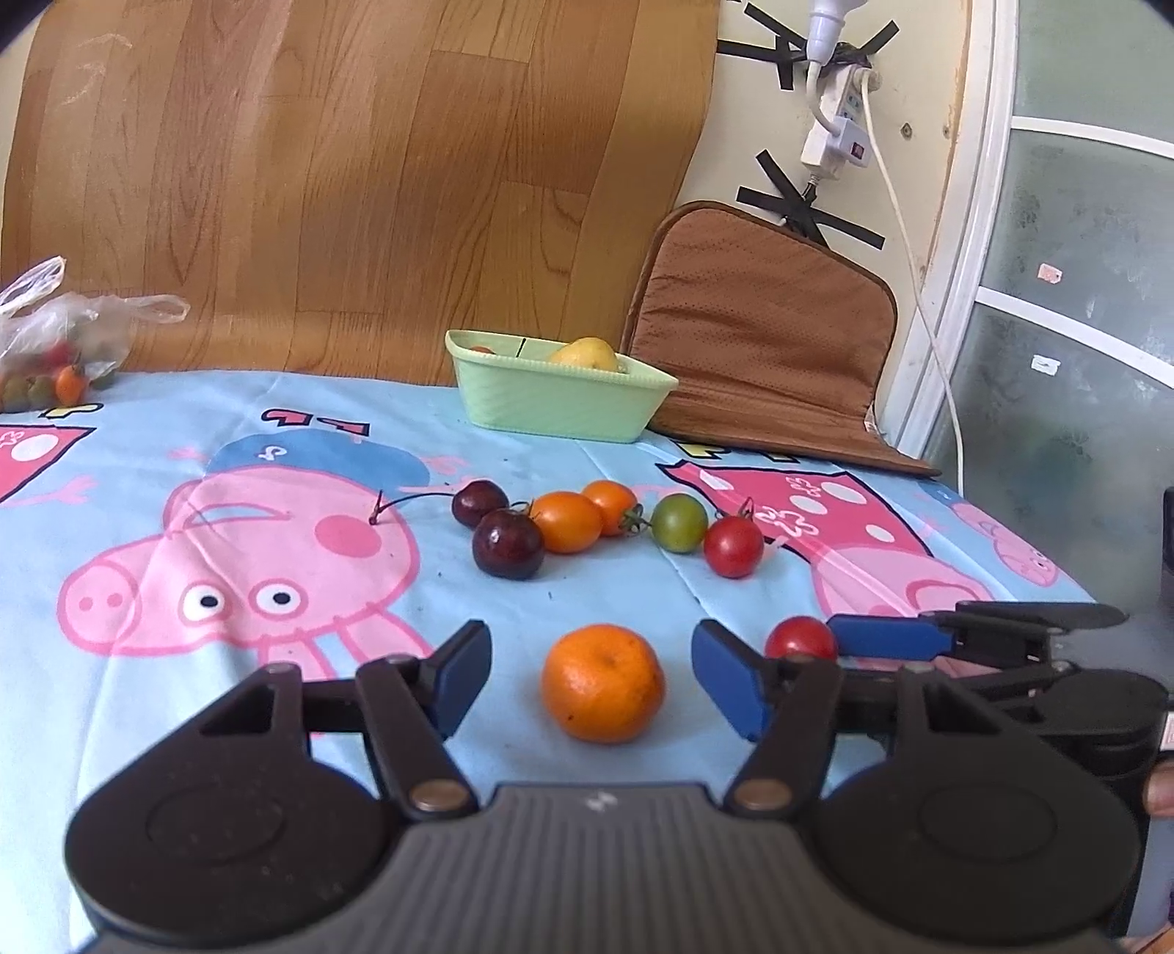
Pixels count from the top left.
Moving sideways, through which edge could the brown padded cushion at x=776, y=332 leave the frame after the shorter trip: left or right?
right
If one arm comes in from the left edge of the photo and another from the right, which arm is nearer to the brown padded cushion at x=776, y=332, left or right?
right
